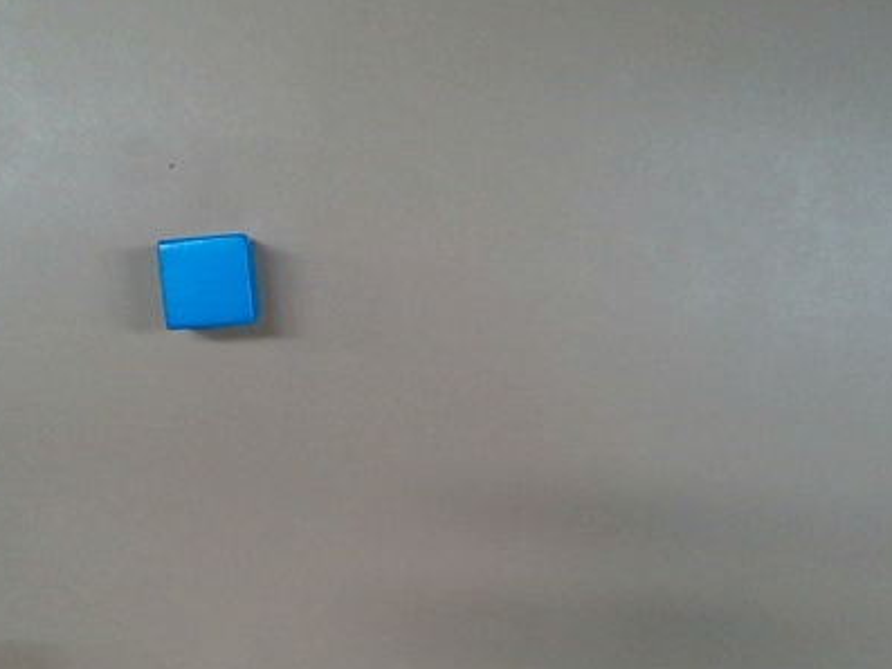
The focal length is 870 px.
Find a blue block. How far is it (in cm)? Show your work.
Position in the image: (205, 272)
Endpoints: (163, 286), (255, 278)
Apparent size = sqrt((255 - 163)**2 + (286 - 278)**2) = 92 px
True size ~ 5.1 cm
Distance = focal length * true size / apparent size = 870 * 5.1 / 92 = 48.2 cm
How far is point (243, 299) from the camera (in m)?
0.48
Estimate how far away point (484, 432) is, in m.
0.55
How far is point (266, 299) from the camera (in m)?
0.53
